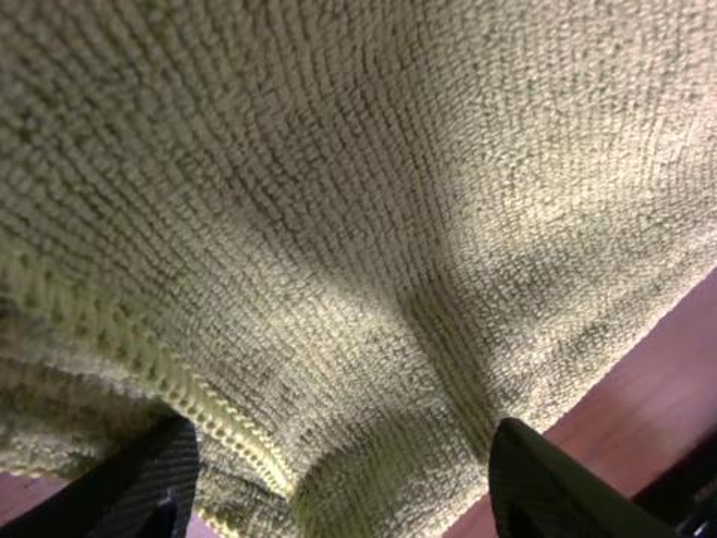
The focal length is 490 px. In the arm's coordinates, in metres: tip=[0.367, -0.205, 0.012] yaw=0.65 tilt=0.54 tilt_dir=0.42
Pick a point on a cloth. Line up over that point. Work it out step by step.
Cloth: pixel (350, 224)
Spot straight below the gripper: (309, 404)
Offset right in the picture ≈ 0.009 m
Offset up in the picture ≈ 0.041 m
Picture right, in the arm's axes = (cos(yaw), sin(yaw)) = (cos(0.65), sin(0.65)) = (0.796, 0.605)
Picture up, in the arm's axes = (-sin(yaw), cos(yaw)) = (-0.605, 0.796)
Move = offset right × picture right + offset up × picture up = 0.009 × (0.796, 0.605) + 0.041 × (-0.605, 0.796) = (-0.018, 0.038) m
Goal = tip + move = (0.367, -0.205) + (-0.018, 0.038) = (0.349, -0.167) m
Length of the move = √((-0.018)² + 0.038²) = 0.042 m
Lined up to begin with (within 0.02 m)? 0.042 ≥ 0.02, so no
